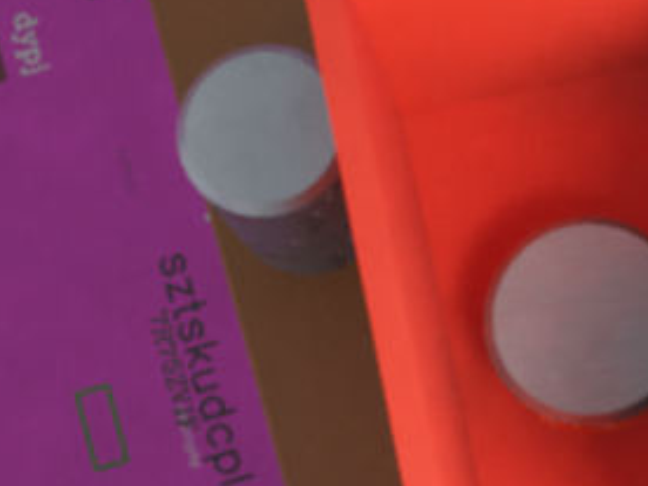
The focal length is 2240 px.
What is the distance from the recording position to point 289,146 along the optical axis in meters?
0.832

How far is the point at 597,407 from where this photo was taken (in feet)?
2.886

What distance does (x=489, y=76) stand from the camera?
0.915m

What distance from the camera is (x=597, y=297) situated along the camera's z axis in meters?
0.889

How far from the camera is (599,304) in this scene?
2.913ft

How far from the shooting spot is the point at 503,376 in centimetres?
89.0
